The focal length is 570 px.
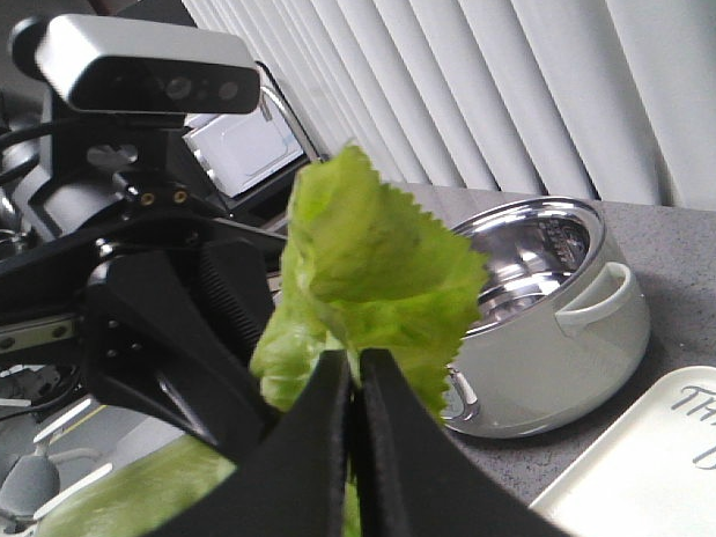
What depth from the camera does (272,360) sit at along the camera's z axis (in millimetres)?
152

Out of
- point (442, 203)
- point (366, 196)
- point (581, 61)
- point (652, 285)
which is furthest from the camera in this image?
point (442, 203)

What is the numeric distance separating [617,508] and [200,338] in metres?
0.383

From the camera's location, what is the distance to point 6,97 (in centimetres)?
26.1

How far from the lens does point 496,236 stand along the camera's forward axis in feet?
2.105

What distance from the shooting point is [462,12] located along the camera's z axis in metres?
0.859

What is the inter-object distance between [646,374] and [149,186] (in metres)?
0.477

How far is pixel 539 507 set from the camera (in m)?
0.454

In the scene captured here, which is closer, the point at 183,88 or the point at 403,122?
the point at 183,88

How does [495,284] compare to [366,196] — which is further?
[495,284]

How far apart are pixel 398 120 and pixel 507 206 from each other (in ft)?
2.238

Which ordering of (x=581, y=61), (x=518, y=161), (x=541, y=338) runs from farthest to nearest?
(x=518, y=161)
(x=581, y=61)
(x=541, y=338)

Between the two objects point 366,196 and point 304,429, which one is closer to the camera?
point 304,429

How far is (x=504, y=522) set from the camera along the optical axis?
63 mm

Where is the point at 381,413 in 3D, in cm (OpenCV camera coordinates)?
(0.4, 2.3, 9.1)

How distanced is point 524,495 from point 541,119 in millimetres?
563

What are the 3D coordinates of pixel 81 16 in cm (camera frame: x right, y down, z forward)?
(-8.9, -8.1, 18.3)

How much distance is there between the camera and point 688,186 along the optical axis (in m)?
0.680

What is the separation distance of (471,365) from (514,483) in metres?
0.111

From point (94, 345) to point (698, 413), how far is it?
45.6cm

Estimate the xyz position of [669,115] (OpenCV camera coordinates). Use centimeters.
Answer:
(34.5, -17.1, 63.7)

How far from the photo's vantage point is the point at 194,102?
0.692ft

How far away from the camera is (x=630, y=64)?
2.101 feet
